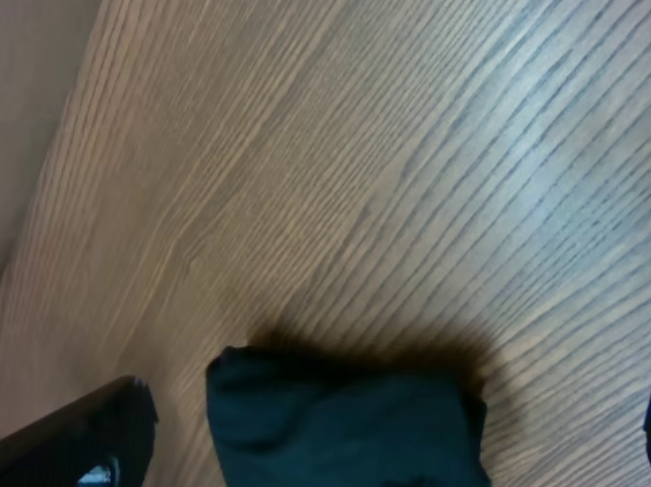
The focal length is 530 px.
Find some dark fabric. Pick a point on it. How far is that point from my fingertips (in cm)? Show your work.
Where the fingertips would meet: pixel (398, 407), depth ≈ 9.5 cm
Dark fabric: pixel (341, 435), depth ≈ 32.6 cm
Ahead = object depth - fingertip depth = 32.6 - 9.5 = 23.1 cm
Right of the fingertips ≈ -3.6 cm
Down from the fingertips ≈ 10.3 cm
Total distance = sqrt(ahead^2 + right^2 + down^2) = sqrt(23.1^2 + (-3.6)^2 + 10.3^2) = 25.5 cm
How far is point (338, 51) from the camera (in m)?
0.32
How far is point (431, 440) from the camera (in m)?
0.31
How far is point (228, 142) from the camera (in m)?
0.37
